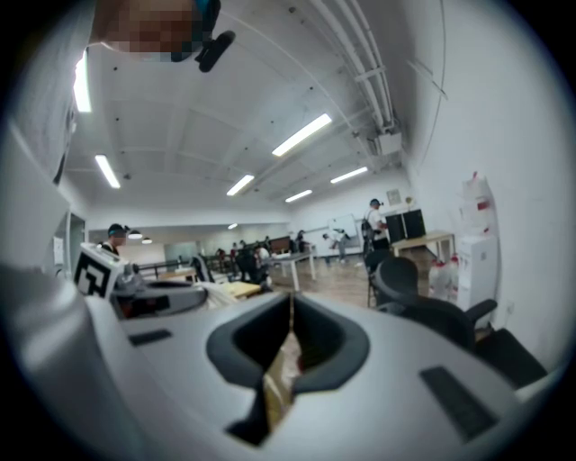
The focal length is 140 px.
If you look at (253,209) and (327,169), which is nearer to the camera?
(327,169)

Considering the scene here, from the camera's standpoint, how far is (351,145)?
11.077ft

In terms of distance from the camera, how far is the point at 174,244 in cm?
428.3

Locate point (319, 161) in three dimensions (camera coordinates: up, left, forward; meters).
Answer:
(2.106, -0.877, 4.115)

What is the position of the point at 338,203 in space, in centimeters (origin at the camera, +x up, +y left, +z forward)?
(98.2, -195.0, 544.3)

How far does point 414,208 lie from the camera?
379.5 centimetres

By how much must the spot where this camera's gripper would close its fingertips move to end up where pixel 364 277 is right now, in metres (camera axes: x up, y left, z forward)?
(-1.115, -1.671, 2.675)

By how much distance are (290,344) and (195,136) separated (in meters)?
4.096

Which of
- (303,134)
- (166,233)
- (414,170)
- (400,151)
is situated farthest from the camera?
(166,233)

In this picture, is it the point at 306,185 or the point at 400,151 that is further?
the point at 306,185

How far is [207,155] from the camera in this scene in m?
3.051

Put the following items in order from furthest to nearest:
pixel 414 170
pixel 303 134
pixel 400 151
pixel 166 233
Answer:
pixel 166 233 > pixel 400 151 > pixel 414 170 > pixel 303 134

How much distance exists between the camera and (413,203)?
3774 mm

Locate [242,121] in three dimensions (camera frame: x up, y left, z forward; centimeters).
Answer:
(218.7, 102.3, 231.1)

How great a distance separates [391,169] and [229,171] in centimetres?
567.7

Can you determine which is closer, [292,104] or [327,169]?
[292,104]

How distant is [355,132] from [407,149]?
74.78 inches

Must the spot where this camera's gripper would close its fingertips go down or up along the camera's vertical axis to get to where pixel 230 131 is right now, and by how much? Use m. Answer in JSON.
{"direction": "up", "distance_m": 2.166}

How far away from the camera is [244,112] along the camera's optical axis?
6.959 feet

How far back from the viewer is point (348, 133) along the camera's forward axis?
2.884m

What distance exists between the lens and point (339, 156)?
3900 millimetres

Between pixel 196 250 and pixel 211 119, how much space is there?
4711 millimetres

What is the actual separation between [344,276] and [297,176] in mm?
3801

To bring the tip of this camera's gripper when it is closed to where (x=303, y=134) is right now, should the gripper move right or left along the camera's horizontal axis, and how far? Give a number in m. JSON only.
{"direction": "right", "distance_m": 0.204}

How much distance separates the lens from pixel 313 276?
354.8 centimetres

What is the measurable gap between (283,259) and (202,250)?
391.0 centimetres

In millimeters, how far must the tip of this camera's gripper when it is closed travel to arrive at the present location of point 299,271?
4728
